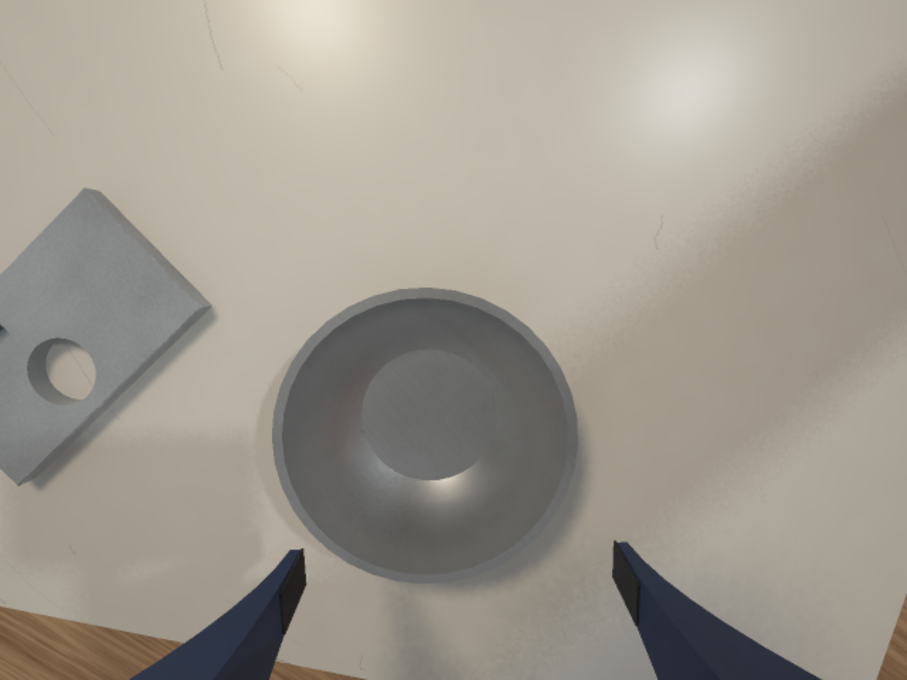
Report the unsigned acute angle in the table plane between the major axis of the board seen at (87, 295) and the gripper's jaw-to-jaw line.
41 deg
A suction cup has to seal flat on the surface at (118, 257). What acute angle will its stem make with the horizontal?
90 deg
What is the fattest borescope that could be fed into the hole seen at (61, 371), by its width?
0.9 in
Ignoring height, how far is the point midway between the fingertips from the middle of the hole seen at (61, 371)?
5.4 in
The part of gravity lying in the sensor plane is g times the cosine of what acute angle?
82 deg
